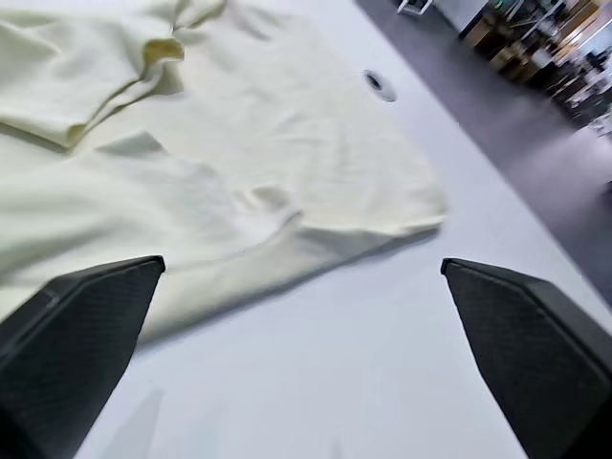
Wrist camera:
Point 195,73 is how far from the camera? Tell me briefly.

About 0.238 m from the camera.

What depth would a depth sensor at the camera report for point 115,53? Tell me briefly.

0.198 m from the camera.

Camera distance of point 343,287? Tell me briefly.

Roughly 0.205 m.

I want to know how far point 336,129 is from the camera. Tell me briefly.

Around 0.296 m.

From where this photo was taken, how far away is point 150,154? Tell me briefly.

Estimated at 0.176 m.

